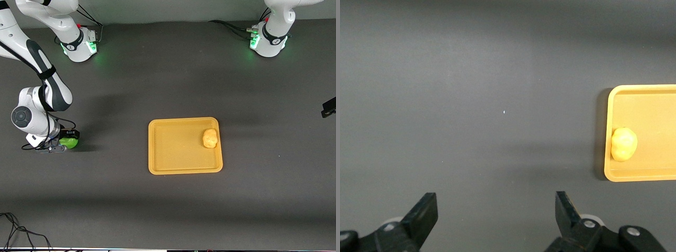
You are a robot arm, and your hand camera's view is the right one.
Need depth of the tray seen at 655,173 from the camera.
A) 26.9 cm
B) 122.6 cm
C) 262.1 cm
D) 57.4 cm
D)
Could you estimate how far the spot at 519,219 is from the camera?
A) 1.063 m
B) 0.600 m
B)
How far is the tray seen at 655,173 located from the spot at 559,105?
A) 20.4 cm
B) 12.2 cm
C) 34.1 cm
C)
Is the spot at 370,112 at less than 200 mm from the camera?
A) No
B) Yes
A)
